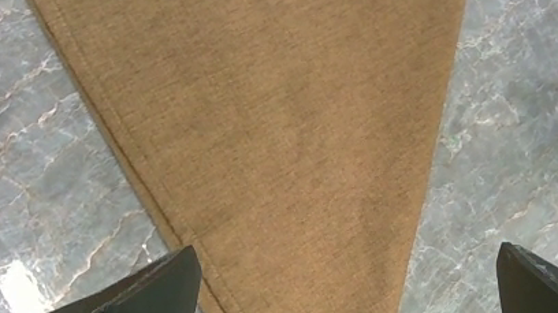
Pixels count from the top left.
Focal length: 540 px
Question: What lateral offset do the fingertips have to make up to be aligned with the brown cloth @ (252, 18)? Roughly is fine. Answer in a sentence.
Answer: To be in line with the brown cloth @ (252, 18), the fingertips should slide 7 centimeters to the left.

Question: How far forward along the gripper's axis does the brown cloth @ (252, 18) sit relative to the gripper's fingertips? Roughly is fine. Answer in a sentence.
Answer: The remaining forward travel before the fingers are even with the brown cloth @ (252, 18) is 24 centimeters.

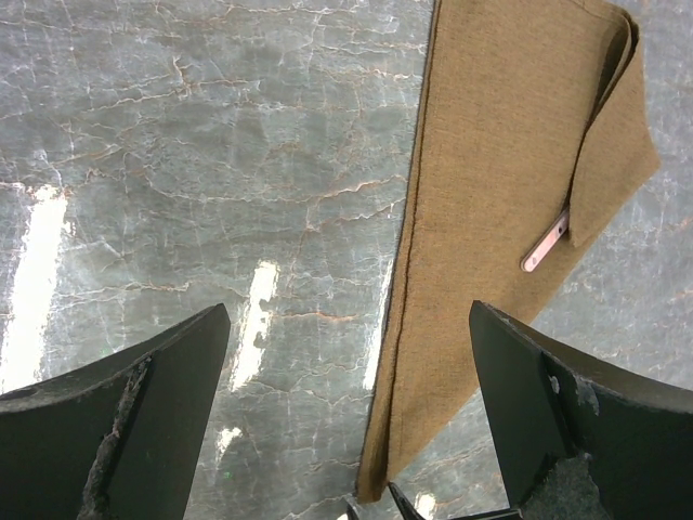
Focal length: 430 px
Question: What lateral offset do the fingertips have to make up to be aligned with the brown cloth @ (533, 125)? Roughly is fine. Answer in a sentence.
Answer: To be in line with the brown cloth @ (533, 125), the fingertips should slide 17 centimeters to the right.

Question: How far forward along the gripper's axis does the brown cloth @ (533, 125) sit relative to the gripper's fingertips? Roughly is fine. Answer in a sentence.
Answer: The remaining forward travel before the fingers are even with the brown cloth @ (533, 125) is 26 centimeters.

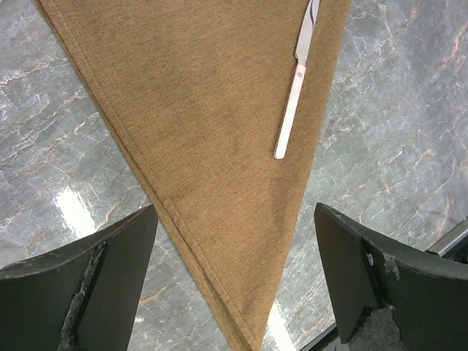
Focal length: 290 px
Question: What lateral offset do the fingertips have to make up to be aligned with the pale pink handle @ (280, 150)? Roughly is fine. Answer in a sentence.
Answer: To be in line with the pale pink handle @ (280, 150), the fingertips should slide 5 centimeters to the right.

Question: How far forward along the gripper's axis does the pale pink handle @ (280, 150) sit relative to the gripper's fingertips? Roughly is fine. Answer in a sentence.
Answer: The remaining forward travel before the fingers are even with the pale pink handle @ (280, 150) is 16 centimeters.

